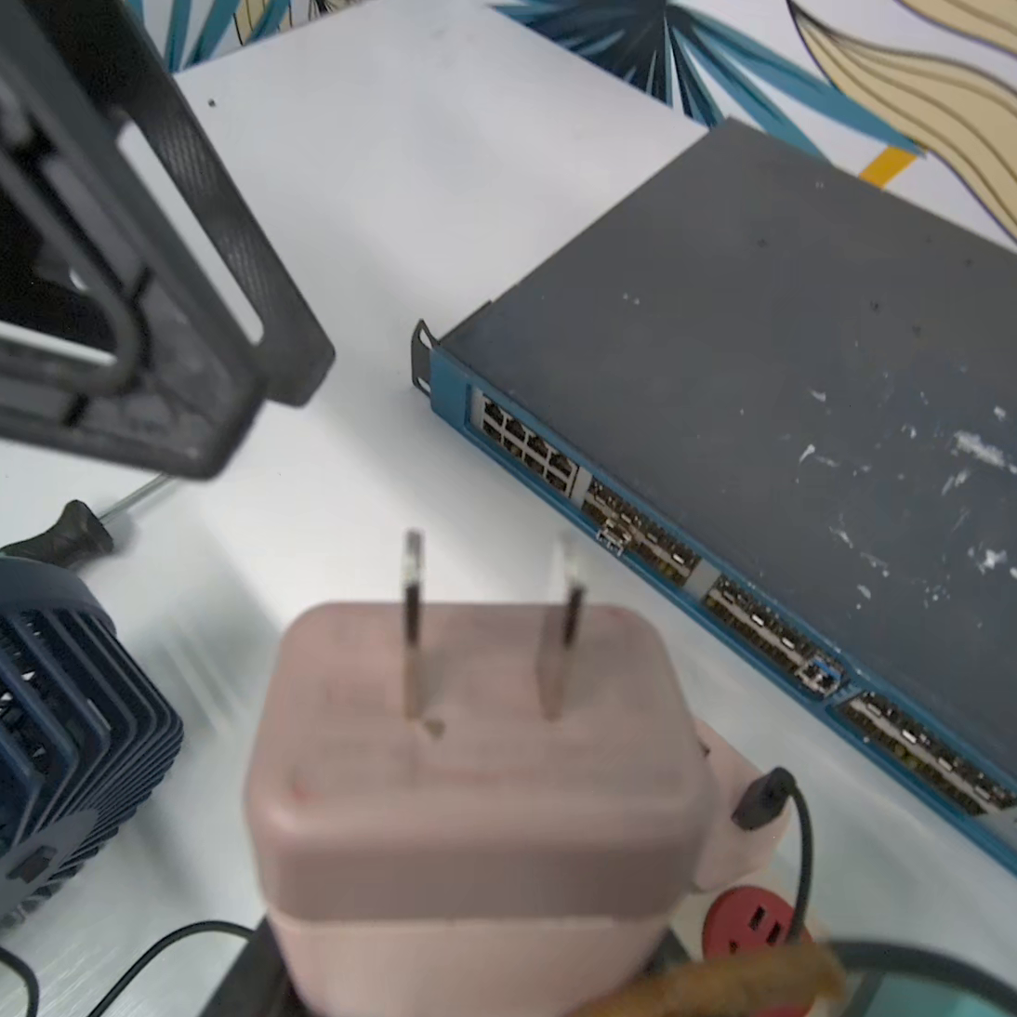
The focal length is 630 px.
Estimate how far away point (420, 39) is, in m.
0.549
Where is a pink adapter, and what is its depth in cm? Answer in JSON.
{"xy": [495, 790], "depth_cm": 5.2}
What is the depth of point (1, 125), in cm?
6.1
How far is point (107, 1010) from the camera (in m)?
0.214
